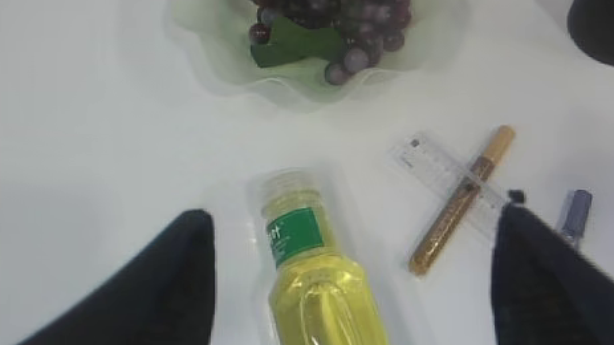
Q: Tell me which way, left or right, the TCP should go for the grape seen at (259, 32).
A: Left
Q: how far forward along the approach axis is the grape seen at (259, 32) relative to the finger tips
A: 38 cm
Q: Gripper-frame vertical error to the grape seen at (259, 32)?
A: 7 cm down
